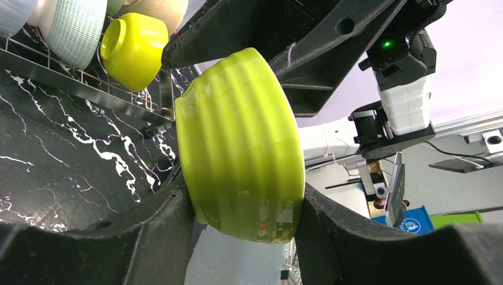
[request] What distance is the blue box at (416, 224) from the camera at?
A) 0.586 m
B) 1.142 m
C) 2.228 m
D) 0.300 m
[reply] C) 2.228 m
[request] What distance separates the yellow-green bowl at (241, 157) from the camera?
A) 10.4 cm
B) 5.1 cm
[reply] A) 10.4 cm
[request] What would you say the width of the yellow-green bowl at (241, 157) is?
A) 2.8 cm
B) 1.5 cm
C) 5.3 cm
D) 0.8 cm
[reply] C) 5.3 cm
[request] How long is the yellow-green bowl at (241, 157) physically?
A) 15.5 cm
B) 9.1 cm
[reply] B) 9.1 cm
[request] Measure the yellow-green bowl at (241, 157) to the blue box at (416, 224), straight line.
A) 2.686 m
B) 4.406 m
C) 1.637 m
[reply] A) 2.686 m
